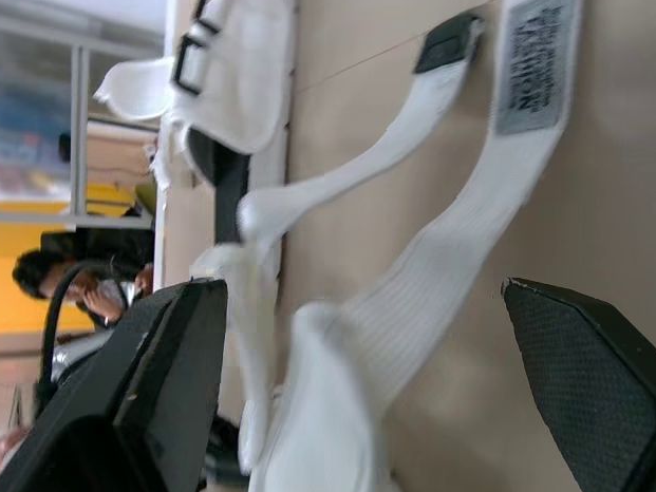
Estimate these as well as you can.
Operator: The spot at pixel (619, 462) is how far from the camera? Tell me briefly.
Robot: The depth of the spot at pixel (619, 462) is 6.2cm.
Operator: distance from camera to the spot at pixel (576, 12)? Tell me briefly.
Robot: The spot at pixel (576, 12) has a depth from the camera of 11.8cm.
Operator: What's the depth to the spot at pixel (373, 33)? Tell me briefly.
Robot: Looking through the camera, the spot at pixel (373, 33) is about 20.5cm away.
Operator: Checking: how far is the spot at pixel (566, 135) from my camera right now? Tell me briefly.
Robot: Relative to the camera, the spot at pixel (566, 135) sits at a depth of 11.6cm.
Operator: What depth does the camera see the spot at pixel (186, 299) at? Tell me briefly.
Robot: From where the picture was taken, the spot at pixel (186, 299) is about 7.5cm away.
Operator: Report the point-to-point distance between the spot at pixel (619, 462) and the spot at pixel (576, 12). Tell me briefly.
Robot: The distance separating the spot at pixel (619, 462) and the spot at pixel (576, 12) is roughly 11.7cm.
